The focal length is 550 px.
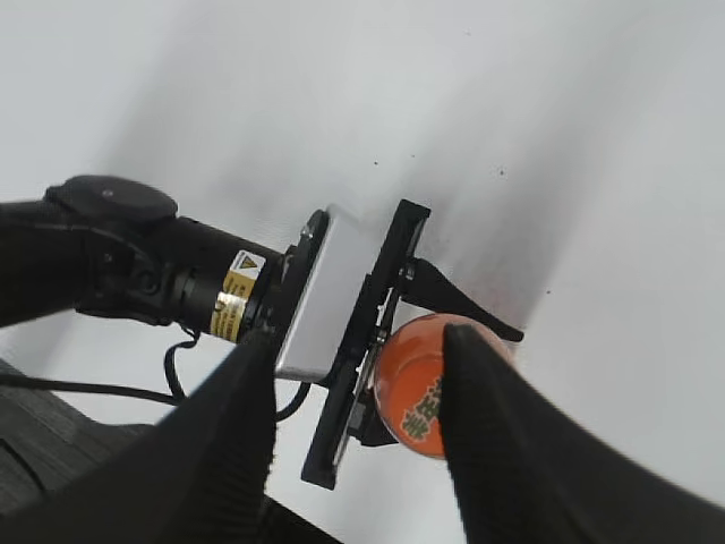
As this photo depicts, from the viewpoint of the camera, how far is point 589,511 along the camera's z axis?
6.0 cm

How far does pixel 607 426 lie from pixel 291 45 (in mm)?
373

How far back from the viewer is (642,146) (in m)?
0.396

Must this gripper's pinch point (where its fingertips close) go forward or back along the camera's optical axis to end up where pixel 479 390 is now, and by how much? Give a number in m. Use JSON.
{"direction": "back", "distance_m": 0.031}

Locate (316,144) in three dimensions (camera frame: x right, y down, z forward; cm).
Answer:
(-3.9, -8.6, 44.4)

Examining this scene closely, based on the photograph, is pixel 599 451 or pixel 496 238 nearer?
pixel 599 451

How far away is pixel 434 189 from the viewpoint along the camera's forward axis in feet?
1.387

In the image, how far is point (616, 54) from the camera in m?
0.405

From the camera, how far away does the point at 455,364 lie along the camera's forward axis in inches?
4.01

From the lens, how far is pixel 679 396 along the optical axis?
14.89 inches

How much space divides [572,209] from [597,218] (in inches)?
0.71

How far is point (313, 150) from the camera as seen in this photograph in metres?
0.444

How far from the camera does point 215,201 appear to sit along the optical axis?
0.458 metres

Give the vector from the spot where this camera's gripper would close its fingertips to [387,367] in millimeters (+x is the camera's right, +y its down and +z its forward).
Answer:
(10, 17, 82)

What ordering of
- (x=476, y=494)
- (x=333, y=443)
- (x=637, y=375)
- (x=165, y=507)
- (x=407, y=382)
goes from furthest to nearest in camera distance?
1. (x=637, y=375)
2. (x=333, y=443)
3. (x=407, y=382)
4. (x=476, y=494)
5. (x=165, y=507)

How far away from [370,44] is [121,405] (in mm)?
353

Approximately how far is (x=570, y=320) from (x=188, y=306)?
0.262 metres

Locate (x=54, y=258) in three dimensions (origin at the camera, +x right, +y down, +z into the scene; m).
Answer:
(-0.140, 0.003, 0.253)

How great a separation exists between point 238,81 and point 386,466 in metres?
0.327

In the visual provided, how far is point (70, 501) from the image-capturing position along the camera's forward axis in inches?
2.50

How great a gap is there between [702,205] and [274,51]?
1.117 ft

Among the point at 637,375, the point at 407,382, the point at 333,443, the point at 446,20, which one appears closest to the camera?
the point at 407,382

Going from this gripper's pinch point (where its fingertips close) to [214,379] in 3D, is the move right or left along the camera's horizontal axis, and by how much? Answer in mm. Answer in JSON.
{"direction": "left", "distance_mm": 24}

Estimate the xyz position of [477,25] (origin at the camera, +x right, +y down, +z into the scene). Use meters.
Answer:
(0.086, -0.172, 0.426)

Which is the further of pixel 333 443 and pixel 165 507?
pixel 333 443

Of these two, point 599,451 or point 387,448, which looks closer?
point 599,451

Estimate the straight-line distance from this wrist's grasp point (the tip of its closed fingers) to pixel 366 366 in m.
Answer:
0.174
